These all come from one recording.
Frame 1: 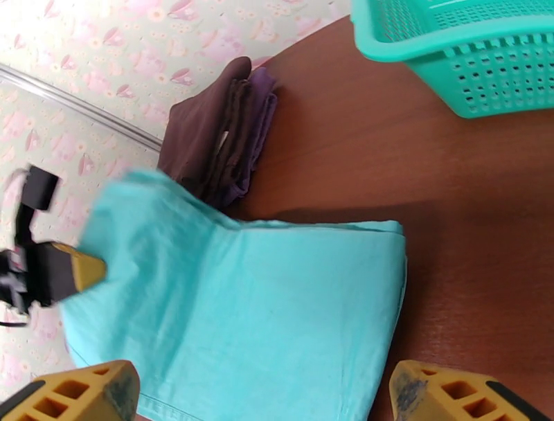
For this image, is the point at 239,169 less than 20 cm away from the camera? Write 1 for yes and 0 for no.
0
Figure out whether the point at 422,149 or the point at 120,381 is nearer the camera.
The point at 120,381, it seems.
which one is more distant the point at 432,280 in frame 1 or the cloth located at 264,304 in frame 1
It would be the cloth located at 264,304 in frame 1.
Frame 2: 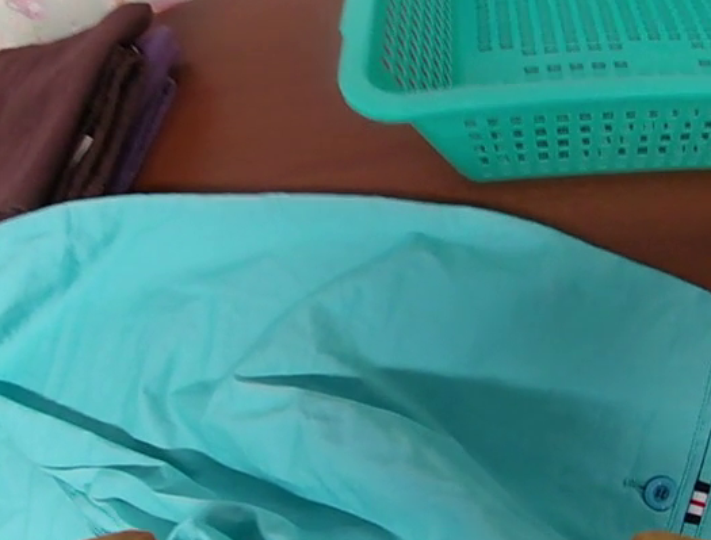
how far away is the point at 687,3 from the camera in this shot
32.6 cm from the camera.
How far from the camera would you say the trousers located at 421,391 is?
Somewhere near 26.4 cm.
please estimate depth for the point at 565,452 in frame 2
Maybe 23.4 cm.
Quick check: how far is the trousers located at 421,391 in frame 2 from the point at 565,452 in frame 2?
It's about 7.3 cm.
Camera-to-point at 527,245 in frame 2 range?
It's about 28.1 cm away.
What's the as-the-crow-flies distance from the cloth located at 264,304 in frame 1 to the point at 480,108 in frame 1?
Roughly 22.3 cm in a straight line.
